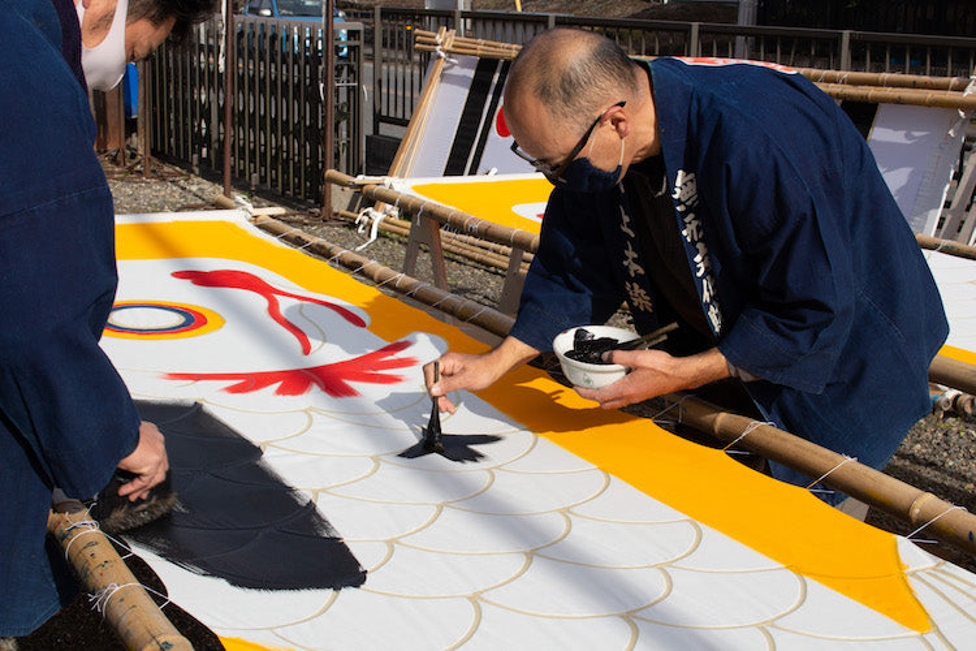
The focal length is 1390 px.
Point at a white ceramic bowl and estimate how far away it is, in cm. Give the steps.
Position in the image: (587, 369)
Edge pixels: (560, 361), (637, 337)
Size in pixels = √((637 - 560)² + (361 - 337)²) = 81 px
True size ≈ 11.5 cm
Depth = focal length · true size / size in pixels = 1390 · 11.5 / 81 = 197.3 cm
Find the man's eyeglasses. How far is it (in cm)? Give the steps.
Position in the image: (569, 159)
Edge pixels: (535, 168), (626, 102)
Size in pixels = √((626 - 535)² + (168 - 102)²) = 112 px
True size ≈ 15.5 cm
Depth = focal length · true size / size in pixels = 1390 · 15.5 / 112 = 192.4 cm
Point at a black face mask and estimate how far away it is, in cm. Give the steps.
Position in the image: (591, 176)
Edge pixels: (560, 180), (622, 169)
Size in pixels = √((622 - 560)² + (180 - 169)²) = 63 px
True size ≈ 8.6 cm
Depth = focal length · true size / size in pixels = 1390 · 8.6 / 63 = 189.7 cm
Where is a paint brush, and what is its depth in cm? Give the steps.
Position in the image: (435, 421)
Edge pixels: (432, 451), (436, 361)
Size in pixels = √((436 - 432)² + (451 - 361)²) = 90 px
True size ≈ 13.7 cm
Depth = focal length · true size / size in pixels = 1390 · 13.7 / 90 = 211.6 cm
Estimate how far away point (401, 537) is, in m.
1.877
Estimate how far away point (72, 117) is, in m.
1.483
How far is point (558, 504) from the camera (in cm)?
197.4
